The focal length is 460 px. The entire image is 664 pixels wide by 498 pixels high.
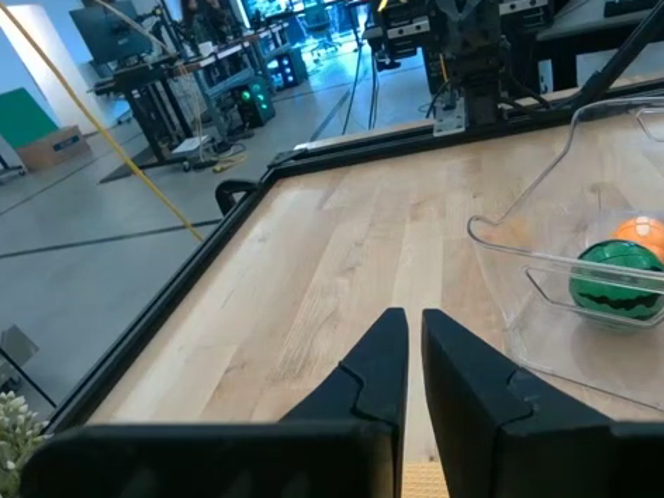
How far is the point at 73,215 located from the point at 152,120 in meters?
1.025

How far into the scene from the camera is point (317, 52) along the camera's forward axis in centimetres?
496.4

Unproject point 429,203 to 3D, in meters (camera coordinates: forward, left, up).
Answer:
(0.565, -0.124, 0.057)

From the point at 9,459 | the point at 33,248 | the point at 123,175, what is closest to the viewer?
the point at 9,459

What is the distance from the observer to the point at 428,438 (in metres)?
0.288

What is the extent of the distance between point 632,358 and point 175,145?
4248 millimetres

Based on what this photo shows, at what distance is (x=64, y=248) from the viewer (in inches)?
131.82

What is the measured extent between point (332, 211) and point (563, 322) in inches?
14.21

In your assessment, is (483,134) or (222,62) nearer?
(483,134)

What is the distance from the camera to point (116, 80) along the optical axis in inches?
152.12

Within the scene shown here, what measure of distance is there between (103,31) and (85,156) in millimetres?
2152

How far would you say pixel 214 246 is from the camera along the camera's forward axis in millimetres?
624

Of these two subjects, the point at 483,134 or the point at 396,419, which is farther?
the point at 483,134

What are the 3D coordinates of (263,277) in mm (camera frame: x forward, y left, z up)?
(532, 77, -33)

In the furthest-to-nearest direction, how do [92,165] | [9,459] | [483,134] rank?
[92,165] → [483,134] → [9,459]

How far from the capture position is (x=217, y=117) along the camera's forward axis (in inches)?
155.16

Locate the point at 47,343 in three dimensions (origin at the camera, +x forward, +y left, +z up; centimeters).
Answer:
(223.1, 131.7, -44.3)

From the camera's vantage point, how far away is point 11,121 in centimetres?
529.0

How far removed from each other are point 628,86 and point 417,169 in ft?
1.151

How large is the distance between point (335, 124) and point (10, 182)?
426.5 centimetres

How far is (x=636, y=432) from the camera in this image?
0.108ft

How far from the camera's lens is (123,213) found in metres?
3.630

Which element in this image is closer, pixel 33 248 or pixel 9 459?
pixel 9 459
